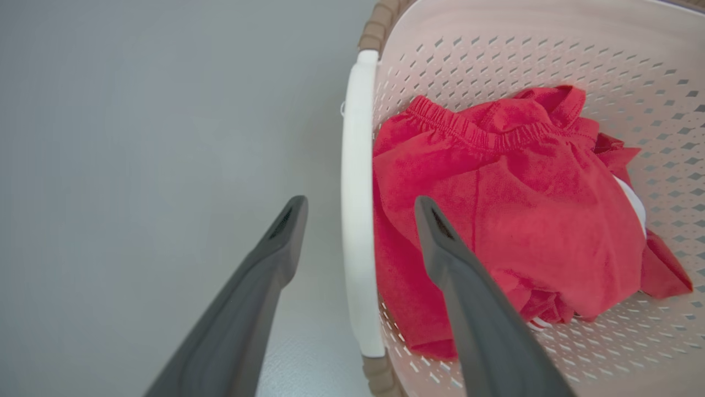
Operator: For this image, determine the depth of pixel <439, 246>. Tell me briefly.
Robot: I'd estimate 3.1 inches.
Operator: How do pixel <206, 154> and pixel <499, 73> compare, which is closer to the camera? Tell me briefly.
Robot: Pretty sure it's pixel <499, 73>.
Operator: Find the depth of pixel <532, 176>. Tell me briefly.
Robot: The depth is 5.6 inches.
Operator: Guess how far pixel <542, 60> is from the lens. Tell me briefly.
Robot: It's about 6.6 inches away.
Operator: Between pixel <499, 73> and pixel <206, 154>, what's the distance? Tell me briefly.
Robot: approx 9.3 inches
